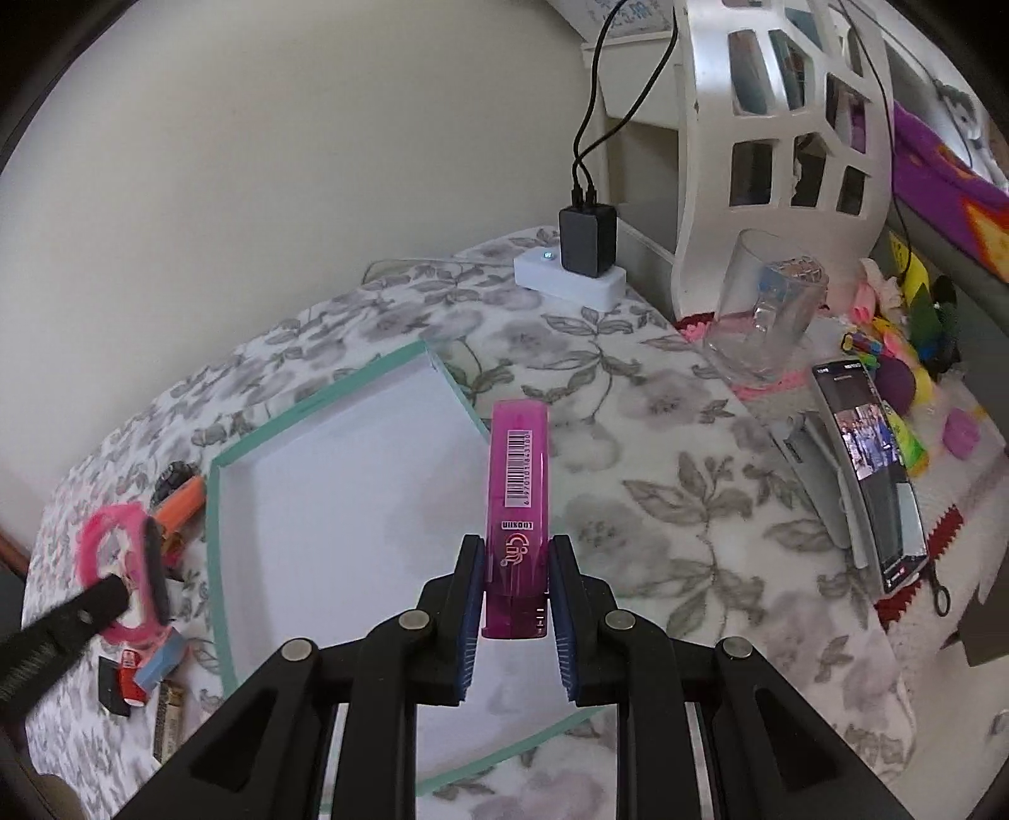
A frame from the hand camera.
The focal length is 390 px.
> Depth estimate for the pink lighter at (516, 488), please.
~12.4 cm.
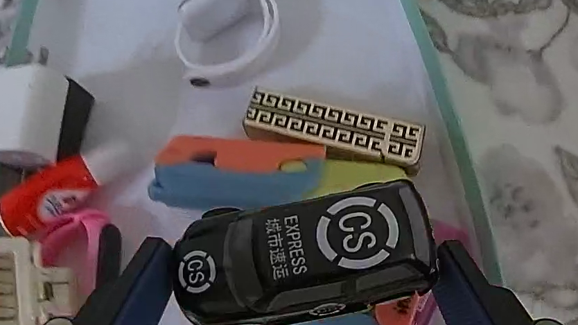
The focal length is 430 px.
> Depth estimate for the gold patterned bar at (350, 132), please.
~18.3 cm.
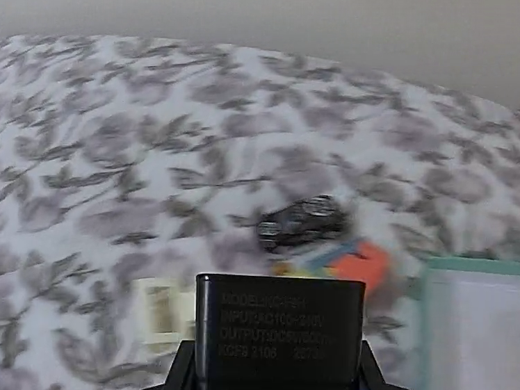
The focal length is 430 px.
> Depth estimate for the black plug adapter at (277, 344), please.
~9.9 cm.
